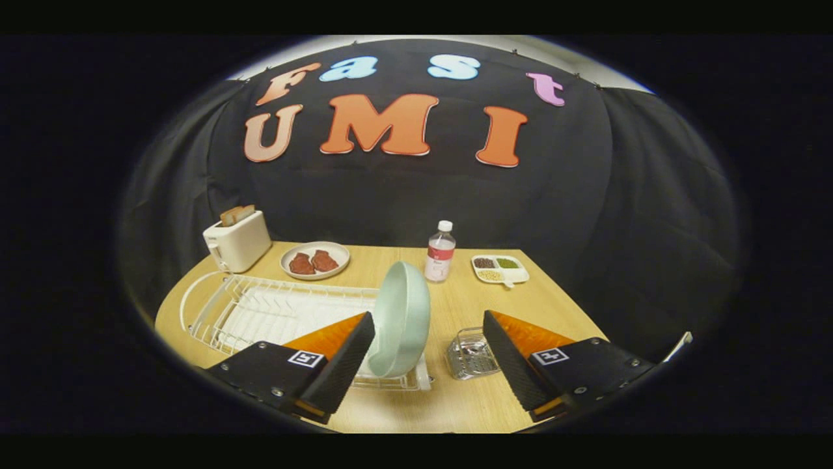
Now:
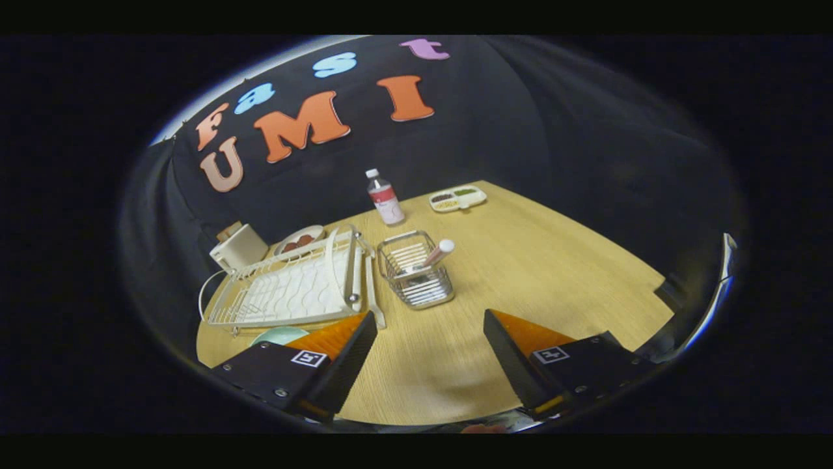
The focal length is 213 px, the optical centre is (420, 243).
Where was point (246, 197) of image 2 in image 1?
[273, 177]
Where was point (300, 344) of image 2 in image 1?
on the gripper
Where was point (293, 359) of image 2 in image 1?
on the gripper
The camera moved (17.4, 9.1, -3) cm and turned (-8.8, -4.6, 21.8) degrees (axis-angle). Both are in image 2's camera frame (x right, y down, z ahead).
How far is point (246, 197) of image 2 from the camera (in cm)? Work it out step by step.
Same point in image 1: (273, 177)
Lens distortion: too large to triangulate
Depth ≈ 69.5 cm
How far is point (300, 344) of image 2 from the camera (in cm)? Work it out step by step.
Same point in image 1: it moves with the camera, so can't triangulate
Depth ≈ 9.0 cm
